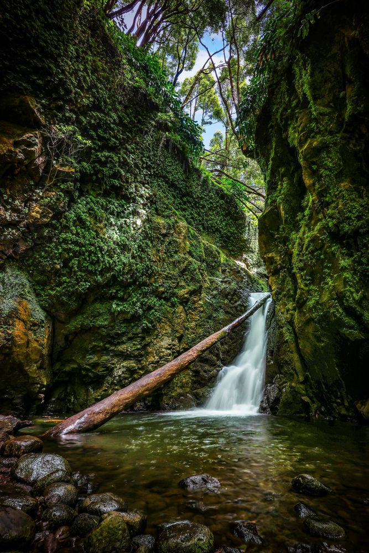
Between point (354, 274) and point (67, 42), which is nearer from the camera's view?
point (354, 274)

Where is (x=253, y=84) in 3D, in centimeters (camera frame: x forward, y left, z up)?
(780, -223, 619)

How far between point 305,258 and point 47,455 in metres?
5.86

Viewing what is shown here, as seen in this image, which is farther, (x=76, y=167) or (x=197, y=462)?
(x=76, y=167)

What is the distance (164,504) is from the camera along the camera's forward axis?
88.3 inches

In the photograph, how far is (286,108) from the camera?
669 centimetres

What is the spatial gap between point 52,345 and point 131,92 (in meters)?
9.62

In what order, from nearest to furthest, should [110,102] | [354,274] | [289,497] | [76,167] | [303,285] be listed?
[289,497] → [354,274] → [303,285] → [76,167] → [110,102]

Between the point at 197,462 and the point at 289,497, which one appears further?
the point at 197,462

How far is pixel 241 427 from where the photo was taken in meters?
5.16

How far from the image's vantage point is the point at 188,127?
12.0 metres

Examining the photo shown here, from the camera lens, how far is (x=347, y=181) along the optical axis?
4.98 m

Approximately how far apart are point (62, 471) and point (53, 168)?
22.3 feet

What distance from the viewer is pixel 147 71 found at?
1052 centimetres

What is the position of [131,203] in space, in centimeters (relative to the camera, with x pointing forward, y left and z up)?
(848, 187, 256)

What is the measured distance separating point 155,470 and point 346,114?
7.08 m

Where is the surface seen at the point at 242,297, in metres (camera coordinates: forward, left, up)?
(11.16, -2.68, -0.98)

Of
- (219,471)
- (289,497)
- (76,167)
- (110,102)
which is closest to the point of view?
(289,497)

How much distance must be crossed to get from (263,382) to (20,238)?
7.88m

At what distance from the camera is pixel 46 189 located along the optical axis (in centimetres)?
643

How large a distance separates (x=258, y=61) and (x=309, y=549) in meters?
10.3

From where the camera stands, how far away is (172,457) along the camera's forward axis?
3430 millimetres

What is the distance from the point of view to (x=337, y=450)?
11.7 feet
